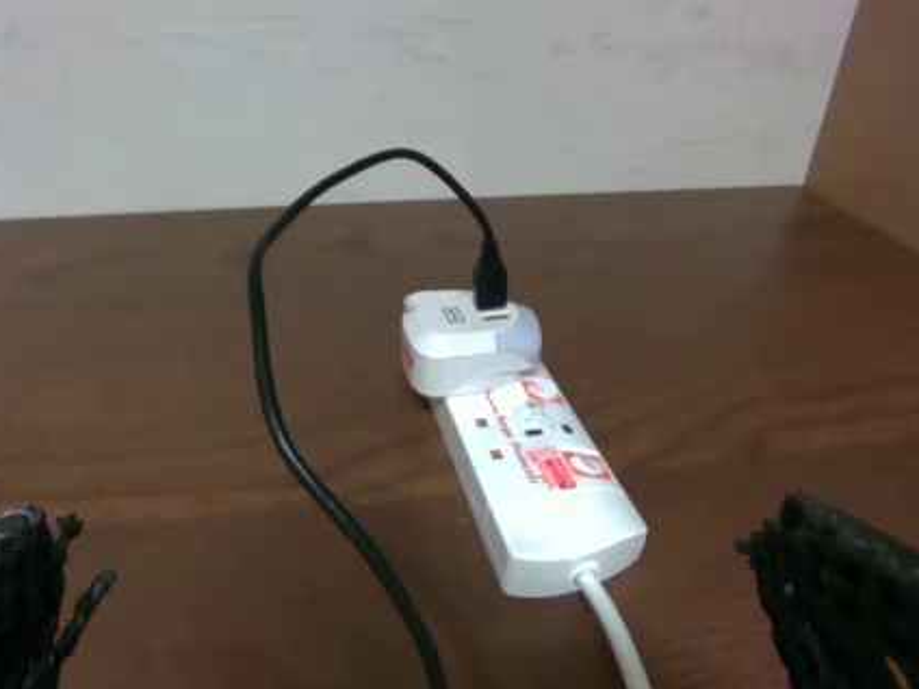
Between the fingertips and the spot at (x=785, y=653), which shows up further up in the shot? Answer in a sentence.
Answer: The fingertips are further up in the shot.
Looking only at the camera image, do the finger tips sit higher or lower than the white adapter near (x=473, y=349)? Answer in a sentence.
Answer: The finger tips are lower in the camera image.
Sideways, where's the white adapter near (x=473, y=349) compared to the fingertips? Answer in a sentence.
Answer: Lining my fingers up with the white adapter near (x=473, y=349) takes a sideways move of 3.6 cm right.
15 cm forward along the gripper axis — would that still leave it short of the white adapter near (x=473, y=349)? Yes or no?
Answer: yes
